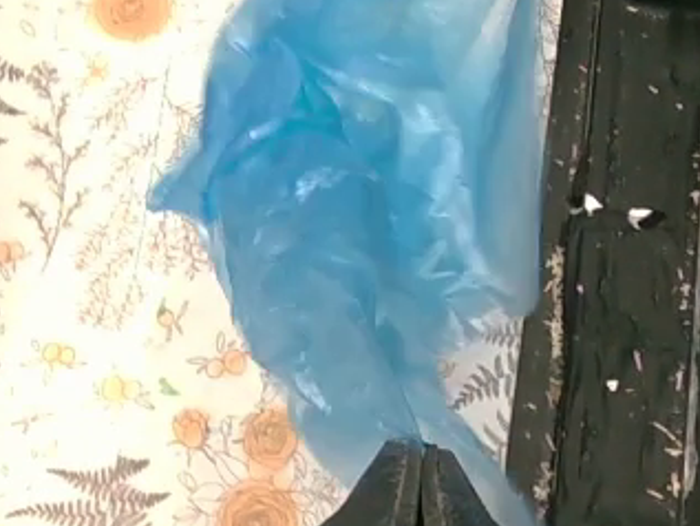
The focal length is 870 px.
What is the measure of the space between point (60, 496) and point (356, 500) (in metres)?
0.35

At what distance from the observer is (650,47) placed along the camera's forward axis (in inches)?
18.99

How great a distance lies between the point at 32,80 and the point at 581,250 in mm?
308

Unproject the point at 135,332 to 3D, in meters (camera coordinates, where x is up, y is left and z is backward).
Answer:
(-0.036, 0.106, -0.444)

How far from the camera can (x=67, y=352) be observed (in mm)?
443

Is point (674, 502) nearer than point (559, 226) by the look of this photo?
Yes

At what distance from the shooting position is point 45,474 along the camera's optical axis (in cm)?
42.4

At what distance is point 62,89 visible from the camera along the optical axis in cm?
49.1

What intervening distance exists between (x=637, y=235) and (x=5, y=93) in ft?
1.13

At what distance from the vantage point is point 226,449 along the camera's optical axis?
0.42 m

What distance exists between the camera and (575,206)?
45.6cm

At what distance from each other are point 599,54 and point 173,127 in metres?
0.24

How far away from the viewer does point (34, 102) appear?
1.606 feet

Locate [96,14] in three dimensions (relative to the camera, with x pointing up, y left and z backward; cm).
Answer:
(13.5, 13.8, -50.5)

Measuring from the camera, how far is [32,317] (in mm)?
450

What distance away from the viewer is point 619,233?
0.45 meters

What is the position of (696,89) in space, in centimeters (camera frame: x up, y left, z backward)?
(9.5, -19.0, -47.1)

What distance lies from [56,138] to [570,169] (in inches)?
10.77

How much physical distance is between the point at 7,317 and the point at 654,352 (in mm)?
328
